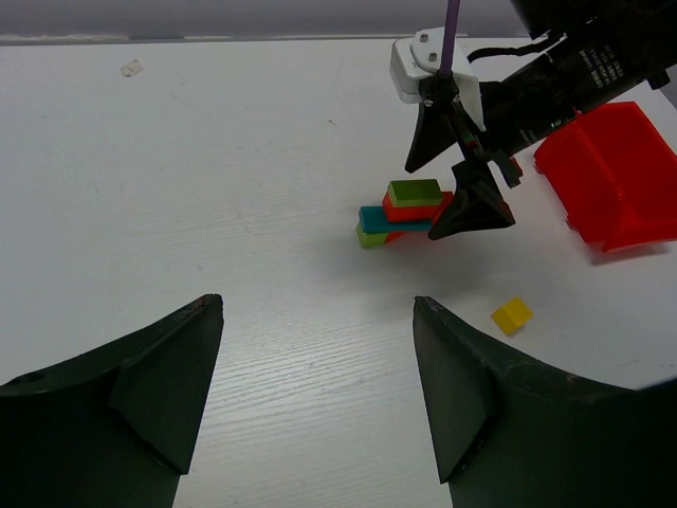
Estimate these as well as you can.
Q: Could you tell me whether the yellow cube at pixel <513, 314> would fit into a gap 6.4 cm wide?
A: Yep
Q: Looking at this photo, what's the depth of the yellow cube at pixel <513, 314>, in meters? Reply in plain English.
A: Relative to the camera, the yellow cube at pixel <513, 314> sits at a depth of 0.414 m.
